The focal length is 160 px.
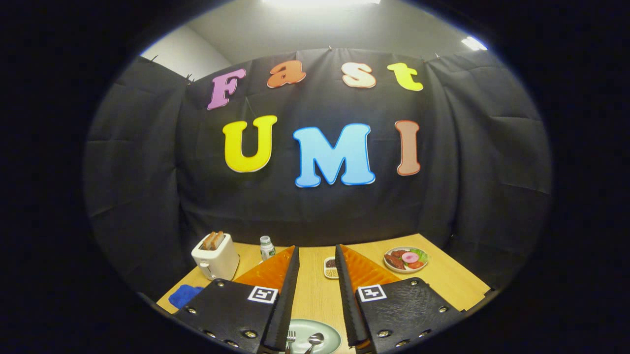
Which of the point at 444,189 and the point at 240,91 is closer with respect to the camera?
the point at 240,91

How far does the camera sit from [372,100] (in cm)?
58.7

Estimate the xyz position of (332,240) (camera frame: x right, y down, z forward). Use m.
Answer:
(0.060, 0.322, 0.696)

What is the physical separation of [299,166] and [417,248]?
0.673 meters

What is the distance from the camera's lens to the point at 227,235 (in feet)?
1.522

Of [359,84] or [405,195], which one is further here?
[405,195]

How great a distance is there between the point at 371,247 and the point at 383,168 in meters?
0.429

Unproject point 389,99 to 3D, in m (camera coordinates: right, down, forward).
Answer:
(0.320, -0.430, 0.585)

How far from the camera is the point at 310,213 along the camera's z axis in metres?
0.661

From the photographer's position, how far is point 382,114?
0.599 m

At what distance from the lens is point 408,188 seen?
663 millimetres

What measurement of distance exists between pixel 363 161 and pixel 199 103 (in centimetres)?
88.8

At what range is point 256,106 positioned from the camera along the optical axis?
57.0 centimetres

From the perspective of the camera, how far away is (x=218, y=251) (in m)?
0.373

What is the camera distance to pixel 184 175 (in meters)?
0.595

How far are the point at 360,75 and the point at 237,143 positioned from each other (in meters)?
0.659

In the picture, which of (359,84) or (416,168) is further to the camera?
(416,168)

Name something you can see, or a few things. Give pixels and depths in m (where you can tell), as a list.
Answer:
- white toaster (215, 256): 0.355 m
- spoon (315, 339)
- fork (290, 338)
- light wooden desk (315, 295): 0.386 m
- small white bottle (267, 247): 0.438 m
- small white dish (330, 271): 0.506 m
